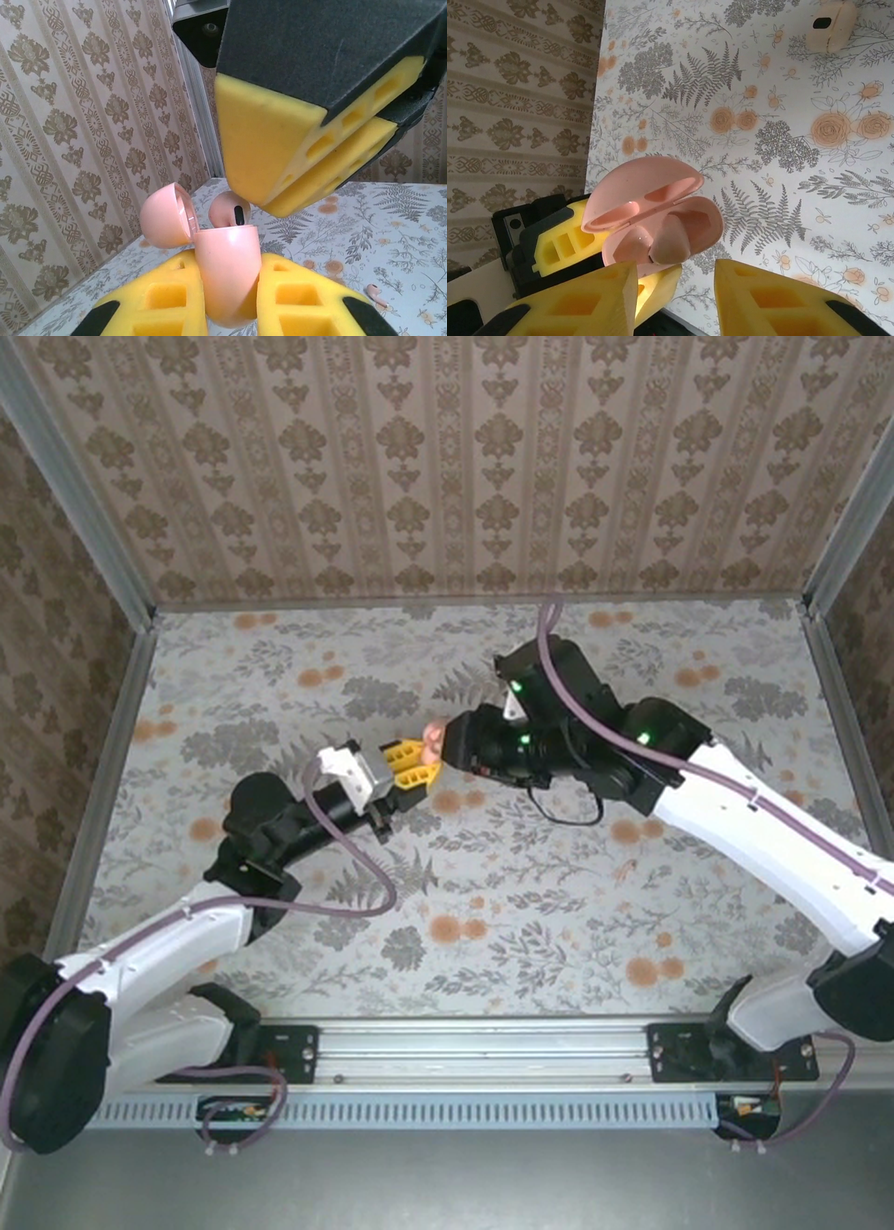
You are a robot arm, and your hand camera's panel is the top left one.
Query: Estimate the real-world distance between point (x=126, y=152) and point (x=216, y=234).
Options: 64.8 cm | 248.5 cm | 158.7 cm | 101.4 cm
Result: 64.8 cm
Query: How far is it from the earbud seen at (x=227, y=207) over to point (x=380, y=11)?
Options: 6.9 cm | 4.4 cm | 10.6 cm
Result: 6.9 cm
Query: Is the earbud seen at (x=227, y=207) further away from the camera than point (x=380, y=11)?
Options: Yes | No
Result: Yes
Query: Nearer to camera: point (x=351, y=247), or point (x=349, y=162)?
Options: point (x=351, y=247) | point (x=349, y=162)
Result: point (x=349, y=162)
Query: How far into the scene is point (x=115, y=197), counting from the camera?
Options: 64.6 cm | 36.3 cm
Result: 64.6 cm
Query: Less than 200 cm from the camera: is that where point (x=126, y=152) is?
Options: No | Yes
Result: Yes
Query: Tell me the distance from the viewpoint to point (x=114, y=175).
Options: 21.4 cm | 64.4 cm | 37.1 cm
Result: 64.4 cm
Query: What is the depth value of point (x=216, y=234)?
Options: 15.1 cm | 3.8 cm | 29.9 cm | 7.6 cm
Result: 7.6 cm
